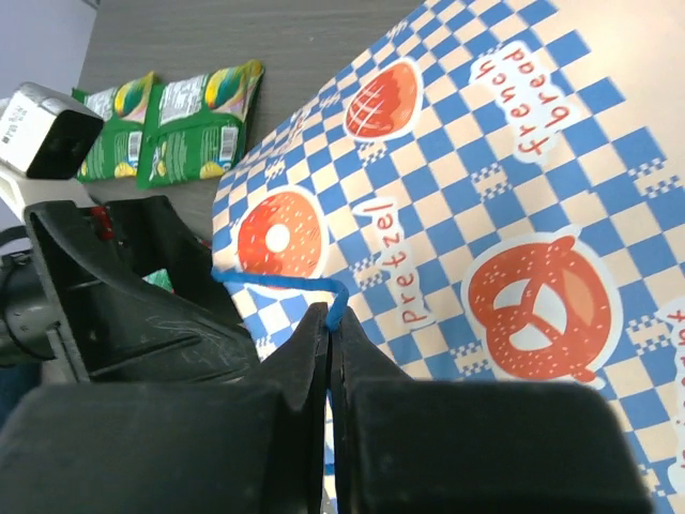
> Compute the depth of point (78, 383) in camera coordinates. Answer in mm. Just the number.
35
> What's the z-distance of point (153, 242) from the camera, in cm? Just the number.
27
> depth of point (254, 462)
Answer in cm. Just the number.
3
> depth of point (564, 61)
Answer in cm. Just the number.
17
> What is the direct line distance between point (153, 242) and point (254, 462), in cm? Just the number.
27
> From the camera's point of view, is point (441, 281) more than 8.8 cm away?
Yes
